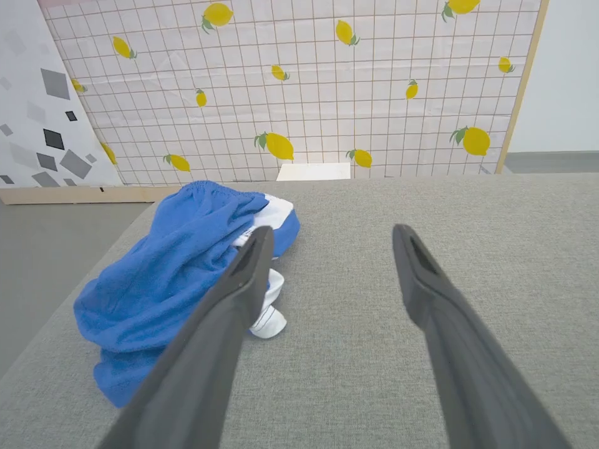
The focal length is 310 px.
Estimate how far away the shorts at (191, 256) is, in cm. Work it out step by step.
Actual span ≈ 17.5 cm
Endpoints: (98, 346), (258, 193)
Span in the image = sqrt((258 - 98)^2 + (346 - 193)^2) = 221 px
Distance from the camera = focal length * actual span / span in the image = 310 * 17.5 / 221 = 24.5 cm
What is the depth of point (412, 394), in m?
0.203
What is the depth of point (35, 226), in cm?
106.1
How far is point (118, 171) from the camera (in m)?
1.029
